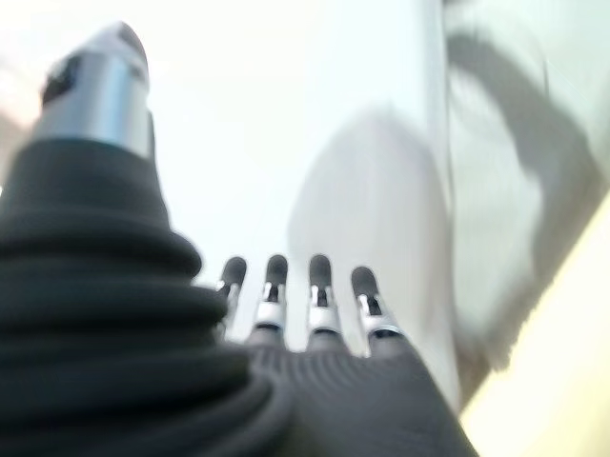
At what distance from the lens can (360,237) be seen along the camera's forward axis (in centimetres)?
26.0

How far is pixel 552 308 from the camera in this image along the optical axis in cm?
33.2

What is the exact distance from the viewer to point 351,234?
26.1cm

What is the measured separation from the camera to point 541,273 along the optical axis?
332mm

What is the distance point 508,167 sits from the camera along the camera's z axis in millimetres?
308

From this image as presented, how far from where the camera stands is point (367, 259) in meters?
0.26
